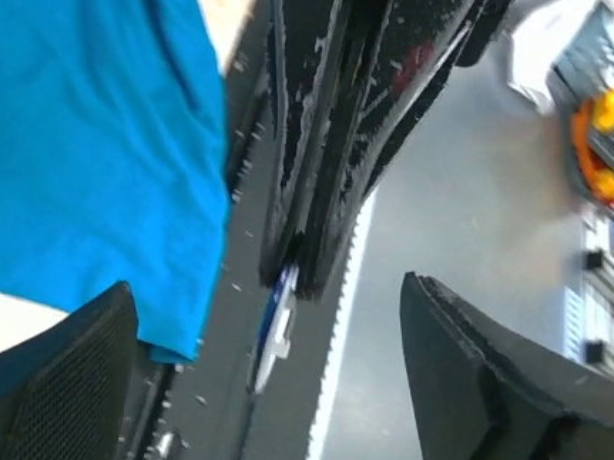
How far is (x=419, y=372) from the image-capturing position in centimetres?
13.2

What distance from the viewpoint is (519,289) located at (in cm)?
67.2

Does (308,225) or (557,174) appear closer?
(308,225)

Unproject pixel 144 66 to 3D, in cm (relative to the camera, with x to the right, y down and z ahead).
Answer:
(-10.7, -10.7, 39.5)

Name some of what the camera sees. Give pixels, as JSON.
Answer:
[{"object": "brooch", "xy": [278, 323]}]

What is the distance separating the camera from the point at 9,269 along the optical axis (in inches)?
12.29

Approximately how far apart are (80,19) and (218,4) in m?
0.123

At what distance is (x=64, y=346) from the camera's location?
97 millimetres

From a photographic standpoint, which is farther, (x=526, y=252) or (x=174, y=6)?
(x=526, y=252)

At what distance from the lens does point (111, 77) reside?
0.374 metres

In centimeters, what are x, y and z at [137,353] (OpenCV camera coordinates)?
(-10.0, 7.2, 35.8)

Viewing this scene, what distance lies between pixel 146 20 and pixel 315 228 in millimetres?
319

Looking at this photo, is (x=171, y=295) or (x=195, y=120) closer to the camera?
(x=171, y=295)

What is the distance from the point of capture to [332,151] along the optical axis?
5.13 inches

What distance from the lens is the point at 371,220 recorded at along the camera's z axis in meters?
0.525

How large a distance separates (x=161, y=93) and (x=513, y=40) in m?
0.536

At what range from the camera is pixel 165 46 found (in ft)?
1.339

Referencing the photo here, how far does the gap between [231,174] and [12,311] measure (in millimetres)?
178
